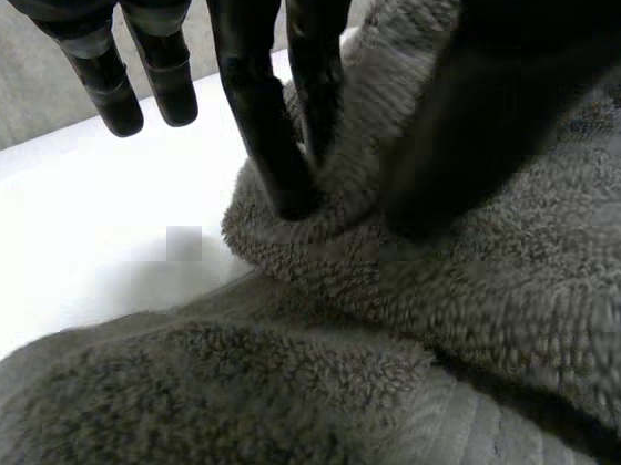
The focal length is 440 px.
what depth is the spot at (18,37) at
Use metres. -> 0.510 m
Guess how far the spot at (18,65) is from the lens. Use metres. -> 0.516 m
So how far away from us is the spot at (216,78) in this picture in metres? -> 0.673 m
Distance, the spot at (18,37) to the spot at (205,71) in metres? -> 0.254 m
If you measured from the camera, how much farther would the spot at (205,71) be than the spot at (16,33) in metres? -> 0.184 m
